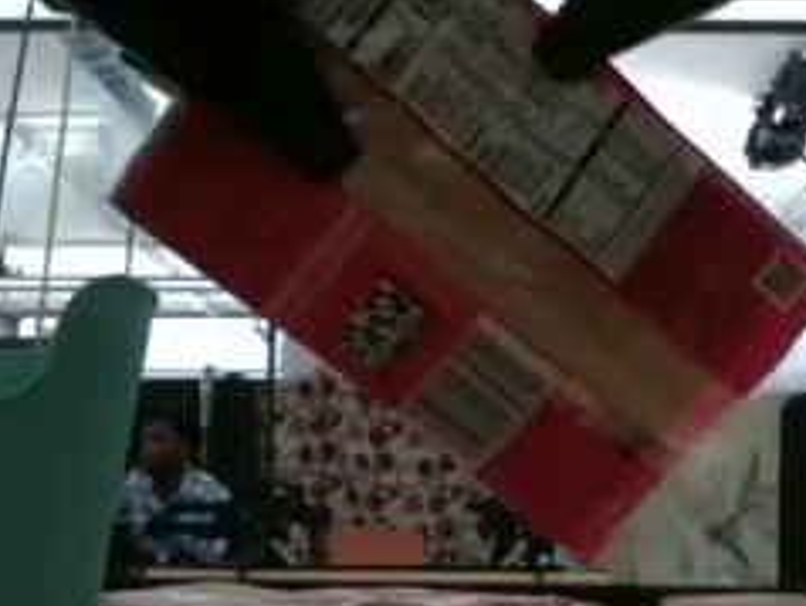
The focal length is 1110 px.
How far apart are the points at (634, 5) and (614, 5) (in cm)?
0.5
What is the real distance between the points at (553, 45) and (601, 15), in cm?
1.3
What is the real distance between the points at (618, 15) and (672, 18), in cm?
1.3
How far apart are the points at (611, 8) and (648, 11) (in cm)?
0.9
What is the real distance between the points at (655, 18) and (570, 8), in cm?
2.0
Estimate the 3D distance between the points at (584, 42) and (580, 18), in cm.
0.5
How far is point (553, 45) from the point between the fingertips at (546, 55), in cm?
0.6
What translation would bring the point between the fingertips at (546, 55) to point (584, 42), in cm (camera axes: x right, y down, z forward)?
0.8, 0.0, -0.9
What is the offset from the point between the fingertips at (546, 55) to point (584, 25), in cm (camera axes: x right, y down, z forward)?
0.8, -0.4, -1.0
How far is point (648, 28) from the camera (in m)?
0.26
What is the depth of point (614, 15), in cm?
26.2
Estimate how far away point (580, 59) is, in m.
0.27
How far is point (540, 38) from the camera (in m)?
0.27
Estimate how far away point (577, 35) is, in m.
0.27
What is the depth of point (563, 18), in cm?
26.6
